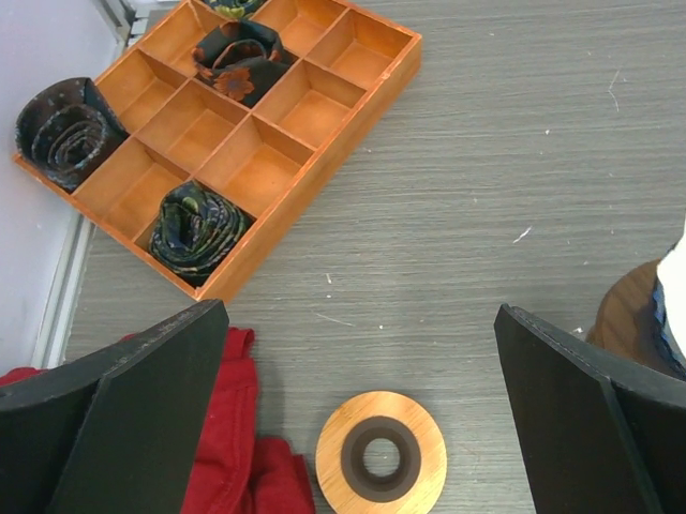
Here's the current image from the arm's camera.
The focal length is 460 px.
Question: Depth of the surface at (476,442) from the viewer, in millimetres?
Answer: Depth: 366 mm.

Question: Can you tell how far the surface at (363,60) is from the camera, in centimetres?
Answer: Maybe 52.4 cm.

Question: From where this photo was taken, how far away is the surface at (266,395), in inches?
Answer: The camera is 15.7 in from the surface at (266,395).

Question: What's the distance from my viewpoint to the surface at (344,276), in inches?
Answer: The depth is 17.1 in.

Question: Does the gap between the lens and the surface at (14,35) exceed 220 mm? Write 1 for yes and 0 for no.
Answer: 1

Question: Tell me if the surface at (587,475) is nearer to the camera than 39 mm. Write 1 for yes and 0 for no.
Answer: 0

